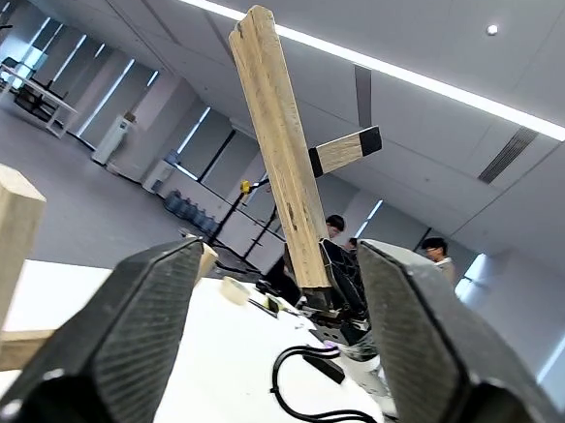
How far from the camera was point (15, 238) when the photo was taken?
0.15m

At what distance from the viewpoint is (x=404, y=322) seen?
6.3 centimetres

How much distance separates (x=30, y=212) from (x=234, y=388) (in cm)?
50.4

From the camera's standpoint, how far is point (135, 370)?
60mm

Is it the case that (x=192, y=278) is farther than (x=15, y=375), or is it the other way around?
(x=15, y=375)

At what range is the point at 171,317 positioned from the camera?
7.7 cm

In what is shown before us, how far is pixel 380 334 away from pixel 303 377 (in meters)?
0.81

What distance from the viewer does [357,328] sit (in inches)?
10.08

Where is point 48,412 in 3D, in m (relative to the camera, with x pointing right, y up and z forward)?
(-0.036, -0.031, 0.044)

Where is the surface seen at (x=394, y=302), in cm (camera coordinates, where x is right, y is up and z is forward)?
(2.7, -2.2, 6.8)

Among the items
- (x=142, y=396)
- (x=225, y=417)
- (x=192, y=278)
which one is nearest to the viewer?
(x=142, y=396)

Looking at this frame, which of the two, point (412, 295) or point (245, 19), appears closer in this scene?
point (412, 295)

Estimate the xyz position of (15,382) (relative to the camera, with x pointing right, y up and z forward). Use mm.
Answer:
(-41, -26, 43)

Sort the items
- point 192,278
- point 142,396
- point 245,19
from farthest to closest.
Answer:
point 245,19 > point 192,278 > point 142,396

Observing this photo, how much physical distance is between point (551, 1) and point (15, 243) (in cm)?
222.0

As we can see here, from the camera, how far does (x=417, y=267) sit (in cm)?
6.8

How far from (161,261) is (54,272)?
0.59 m

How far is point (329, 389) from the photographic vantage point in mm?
799

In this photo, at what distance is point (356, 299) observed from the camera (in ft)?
0.79

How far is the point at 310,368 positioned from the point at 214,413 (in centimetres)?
48.1

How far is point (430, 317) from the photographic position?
0.06 meters

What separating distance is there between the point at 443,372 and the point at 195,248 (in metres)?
0.07

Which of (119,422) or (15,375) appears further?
(15,375)
